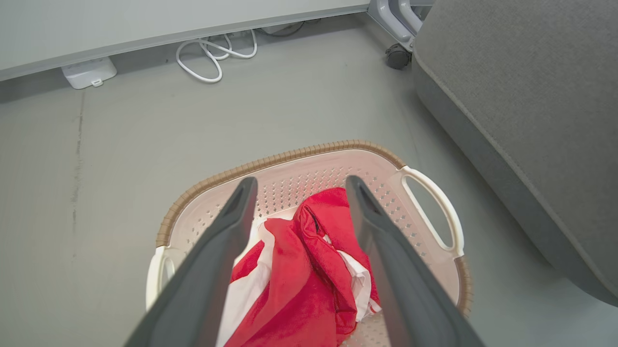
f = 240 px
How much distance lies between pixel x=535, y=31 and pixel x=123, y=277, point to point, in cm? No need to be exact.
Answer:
Approx. 65 centimeters
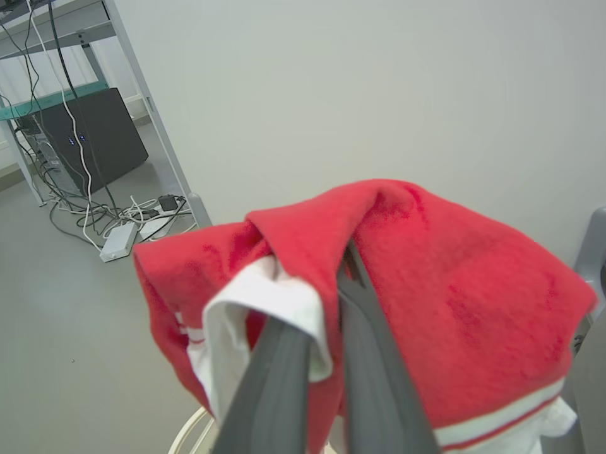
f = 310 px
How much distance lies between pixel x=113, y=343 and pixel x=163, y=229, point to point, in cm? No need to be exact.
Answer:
Approx. 52 centimeters
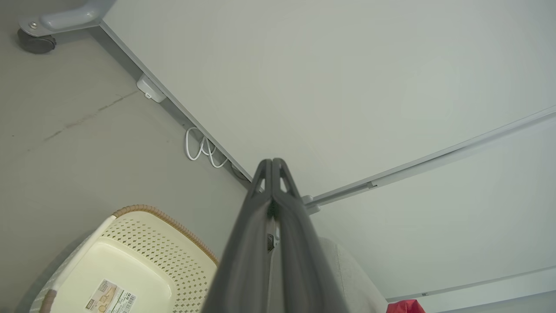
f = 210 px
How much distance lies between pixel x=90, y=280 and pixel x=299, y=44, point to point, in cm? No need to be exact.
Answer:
Approx. 70 centimeters
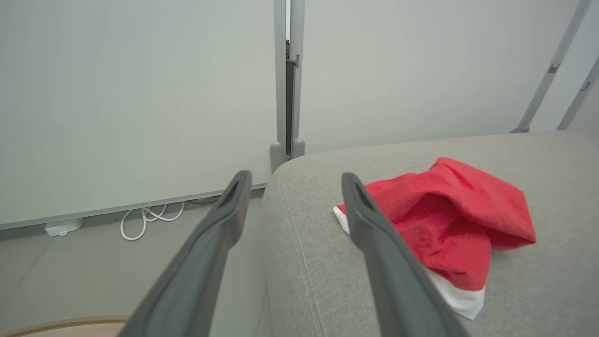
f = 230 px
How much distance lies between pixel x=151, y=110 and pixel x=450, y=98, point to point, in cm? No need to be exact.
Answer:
Approx. 98 centimeters
